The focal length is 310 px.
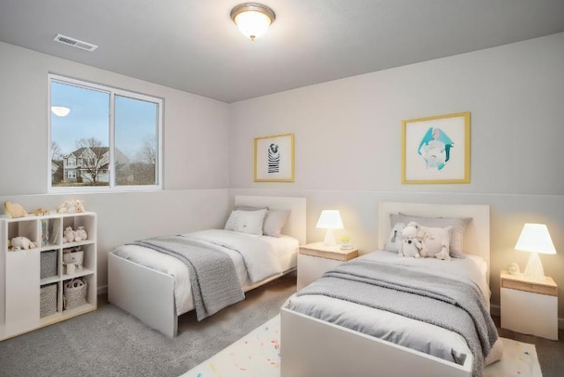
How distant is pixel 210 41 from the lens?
9.20 ft

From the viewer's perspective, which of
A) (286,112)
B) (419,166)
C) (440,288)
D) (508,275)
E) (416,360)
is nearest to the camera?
(416,360)

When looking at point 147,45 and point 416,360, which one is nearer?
point 416,360

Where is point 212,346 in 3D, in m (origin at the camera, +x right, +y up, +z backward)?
(-0.52, -1.19, -2.35)

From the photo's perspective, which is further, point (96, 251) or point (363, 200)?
point (363, 200)

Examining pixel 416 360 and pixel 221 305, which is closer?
pixel 416 360

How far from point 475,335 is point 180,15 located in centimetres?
284

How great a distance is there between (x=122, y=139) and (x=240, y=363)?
9.76 ft

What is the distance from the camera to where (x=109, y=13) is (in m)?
2.36

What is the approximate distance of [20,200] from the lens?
2868mm

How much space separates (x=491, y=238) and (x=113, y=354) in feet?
10.9

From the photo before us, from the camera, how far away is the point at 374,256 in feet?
9.25

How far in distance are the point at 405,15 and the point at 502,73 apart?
1253 mm

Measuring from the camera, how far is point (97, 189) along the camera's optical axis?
357cm

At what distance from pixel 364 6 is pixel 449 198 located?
1.98m

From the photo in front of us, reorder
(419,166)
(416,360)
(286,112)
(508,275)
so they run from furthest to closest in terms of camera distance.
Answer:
(286,112), (419,166), (508,275), (416,360)

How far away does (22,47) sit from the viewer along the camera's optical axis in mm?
2945

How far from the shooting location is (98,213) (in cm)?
340

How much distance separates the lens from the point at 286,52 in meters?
3.04

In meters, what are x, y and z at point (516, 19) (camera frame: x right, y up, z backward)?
(1.83, 1.31, -2.42)

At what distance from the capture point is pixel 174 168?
426 centimetres

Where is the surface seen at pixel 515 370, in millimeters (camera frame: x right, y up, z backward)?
(1523, -1183, -2022)

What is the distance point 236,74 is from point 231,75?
0.07m
